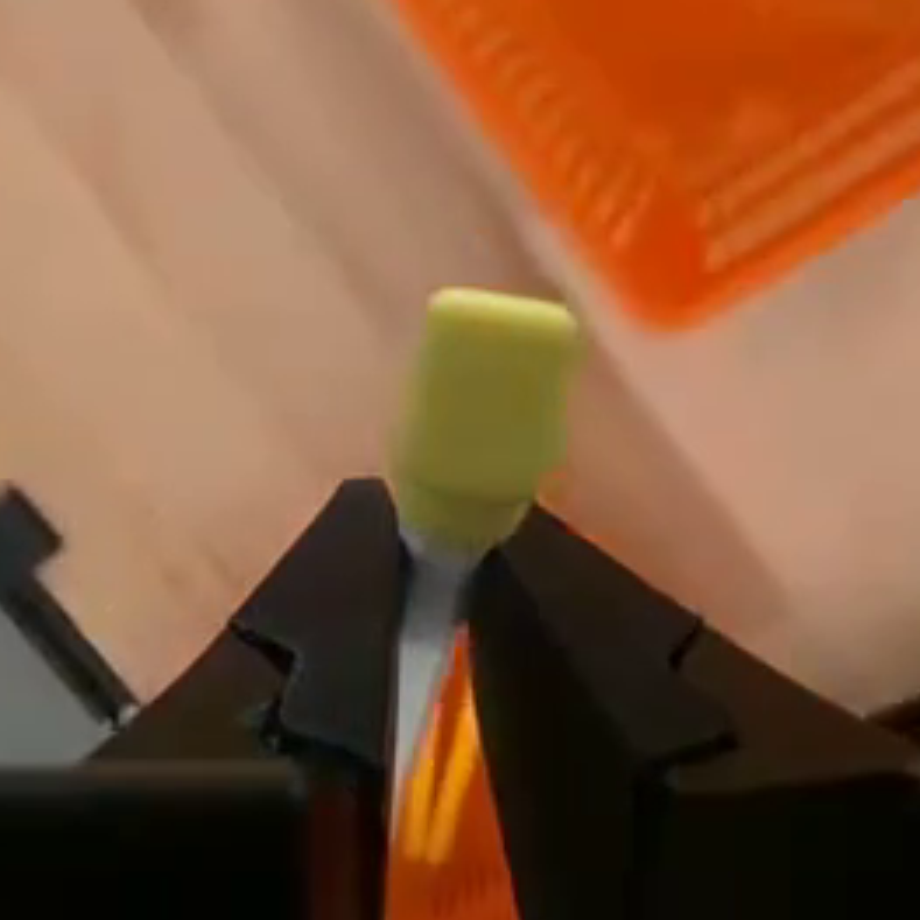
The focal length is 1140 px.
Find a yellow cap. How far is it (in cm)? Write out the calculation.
Position in the image: (477, 446)
Opposite edges: (408, 403), (563, 443)
Span in pixels = sqrt((563 - 408)**2 + (443 - 403)**2) = 160 px
Real span ~ 1.1 cm
Depth = focal length * real span / span in pixels = 1140 * 1.1 / 160 = 7.8 cm
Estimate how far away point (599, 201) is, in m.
0.241
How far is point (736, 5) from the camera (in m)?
0.259
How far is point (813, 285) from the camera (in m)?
0.275
